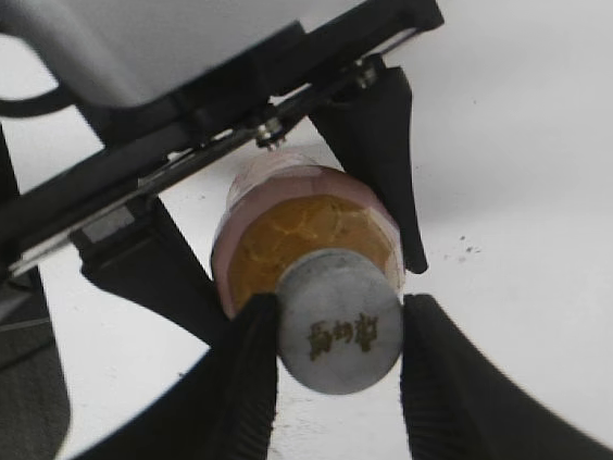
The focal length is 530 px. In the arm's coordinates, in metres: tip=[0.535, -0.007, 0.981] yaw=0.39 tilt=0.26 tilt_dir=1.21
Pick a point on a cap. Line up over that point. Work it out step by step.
Cap: pixel (341, 335)
Spot straight below the gripper: (342, 335)
Gap right in the image ≈ -0.002 m
Gap up in the image ≈ 0.004 m
Image right, in the arm's axes = (cos(yaw), sin(yaw)) = (cos(0.39), sin(0.39)) = (0.925, 0.380)
Image up, in the arm's axes = (-sin(yaw), cos(yaw)) = (-0.380, 0.925)
Move = gap right · image right + gap up · image up = -0.002 · (0.925, 0.380) + 0.004 · (-0.380, 0.925) = (-0.003, 0.003) m
Goal = tip + move = (0.535, -0.007) + (-0.003, 0.003) = (0.532, -0.004) m
Length of the move = √((-0.003)² + 0.003²) = 0.004 m
Lined up already (within 0.02 m)? 0.004 < 0.02, so yes
